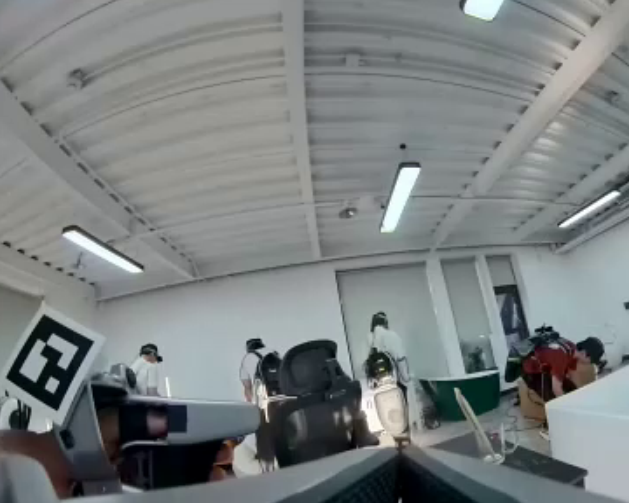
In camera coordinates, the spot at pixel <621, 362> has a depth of 2.22 m.
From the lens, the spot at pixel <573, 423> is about 0.72 m away.
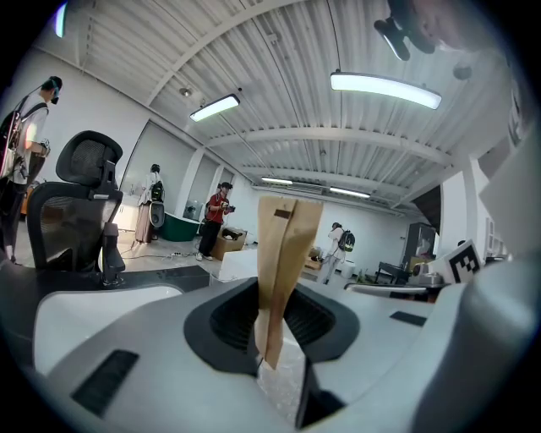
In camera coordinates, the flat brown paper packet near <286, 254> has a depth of 0.07 m.
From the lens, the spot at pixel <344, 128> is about 1.75 m away.
